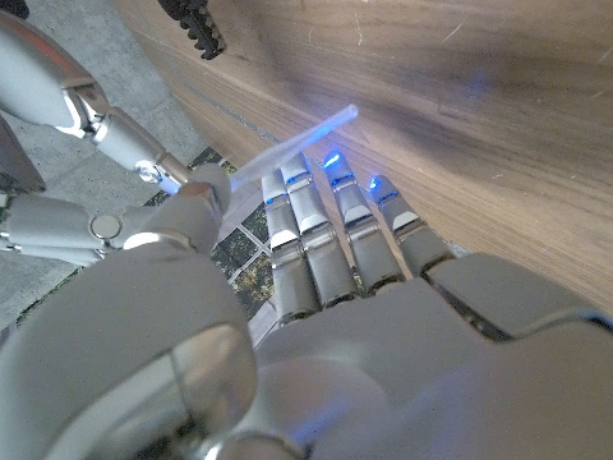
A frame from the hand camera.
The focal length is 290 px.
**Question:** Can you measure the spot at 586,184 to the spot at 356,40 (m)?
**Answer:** 0.166 m

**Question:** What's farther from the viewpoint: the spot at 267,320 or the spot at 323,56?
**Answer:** the spot at 267,320

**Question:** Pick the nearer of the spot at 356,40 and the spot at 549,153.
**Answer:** the spot at 549,153

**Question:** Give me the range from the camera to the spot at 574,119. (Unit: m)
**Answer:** 0.128 m

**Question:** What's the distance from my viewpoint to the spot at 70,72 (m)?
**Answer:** 0.156 m

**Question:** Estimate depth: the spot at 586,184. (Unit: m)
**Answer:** 0.140 m

